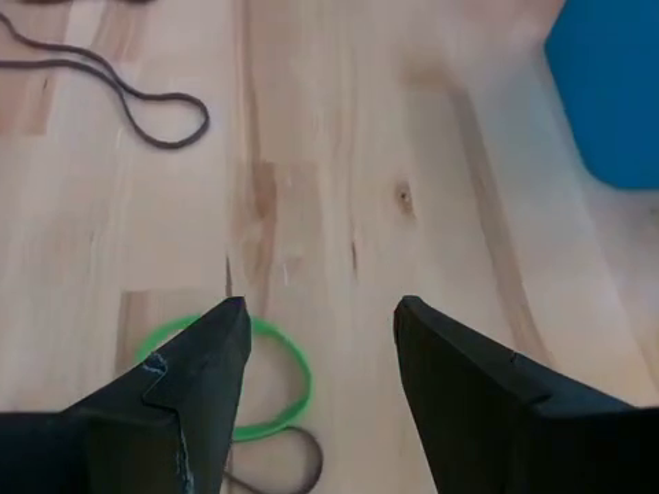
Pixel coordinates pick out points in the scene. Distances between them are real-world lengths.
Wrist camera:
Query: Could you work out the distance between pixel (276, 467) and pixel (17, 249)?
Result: 13.9 cm
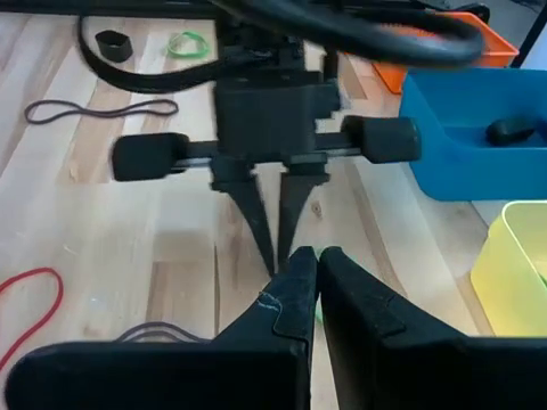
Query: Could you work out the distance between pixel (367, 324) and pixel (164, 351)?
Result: 4.0 cm
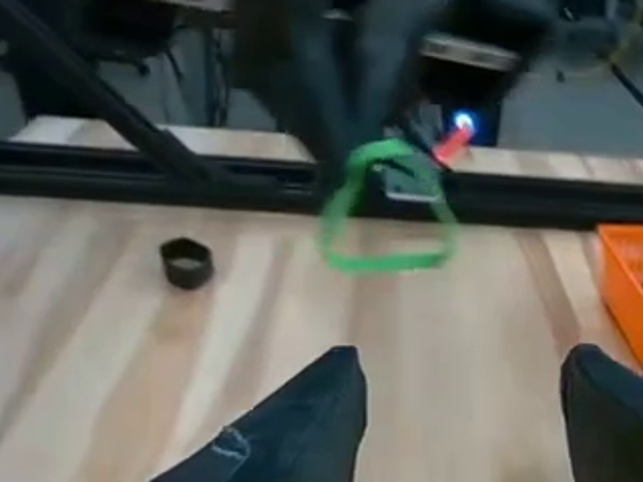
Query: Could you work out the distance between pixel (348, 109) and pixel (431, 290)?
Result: 29.3 cm
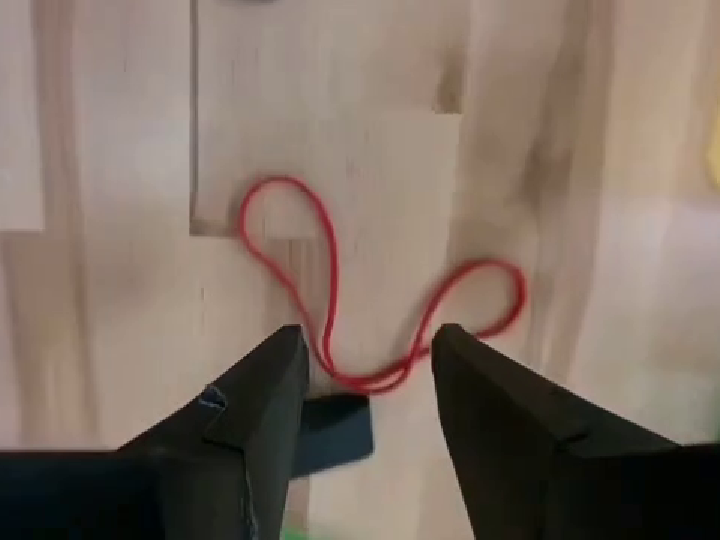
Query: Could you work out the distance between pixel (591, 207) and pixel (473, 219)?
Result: 4.6 cm
